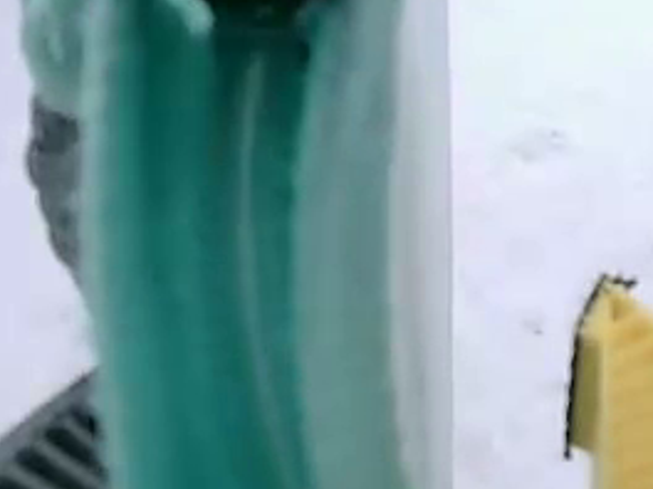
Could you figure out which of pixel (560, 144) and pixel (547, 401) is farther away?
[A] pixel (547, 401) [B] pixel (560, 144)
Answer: [B] pixel (560, 144)
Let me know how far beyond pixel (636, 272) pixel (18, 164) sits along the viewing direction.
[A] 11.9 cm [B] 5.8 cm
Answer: [B] 5.8 cm
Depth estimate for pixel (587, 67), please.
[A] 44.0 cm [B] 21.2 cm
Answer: [A] 44.0 cm
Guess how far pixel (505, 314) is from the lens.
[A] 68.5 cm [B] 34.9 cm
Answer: [B] 34.9 cm
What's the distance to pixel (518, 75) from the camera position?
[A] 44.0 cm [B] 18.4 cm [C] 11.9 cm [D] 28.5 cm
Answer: [A] 44.0 cm
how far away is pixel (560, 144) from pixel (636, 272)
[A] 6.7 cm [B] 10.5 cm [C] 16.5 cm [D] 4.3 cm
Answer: [A] 6.7 cm
